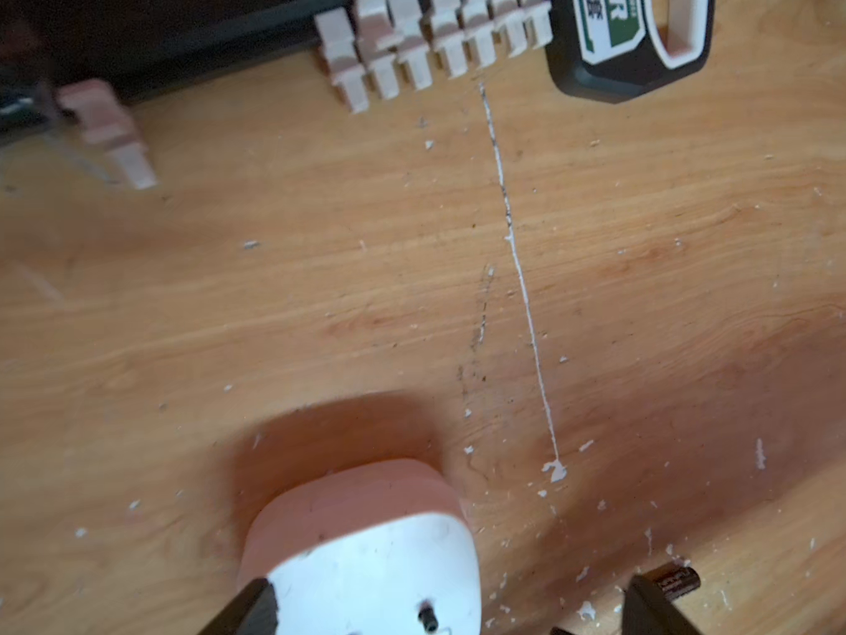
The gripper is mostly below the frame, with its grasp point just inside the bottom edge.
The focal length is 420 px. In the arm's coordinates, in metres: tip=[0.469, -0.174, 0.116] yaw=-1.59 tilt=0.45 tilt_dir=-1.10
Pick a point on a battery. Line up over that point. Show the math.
Battery: at (678, 577)
Where the gripper would land: (364, 432)
Gap right in the picture: about 0.203 m
Gap up in the picture: about -0.131 m
Picture right, in the arm's axes = (cos(yaw), sin(yaw)) = (cos(-1.59), sin(-1.59)) = (-0.019, -1.000)
Picture up, in the arm's axes = (-sin(yaw), cos(yaw)) = (1.000, -0.019)
Move = gap right * picture right + gap up * picture up = 0.203 * (-0.019, -1.000) + (-0.131) * (1.000, -0.019) = (-0.135, -0.201) m
New position = tip + move = (0.469, -0.174) + (-0.135, -0.201) = (0.334, -0.375) m
Distance to move = sqrt((-0.135)^2 + (-0.201)^2) = 0.242 m
Lined up to begin with (within 0.02 m)? 0.242 >= 0.02, so no
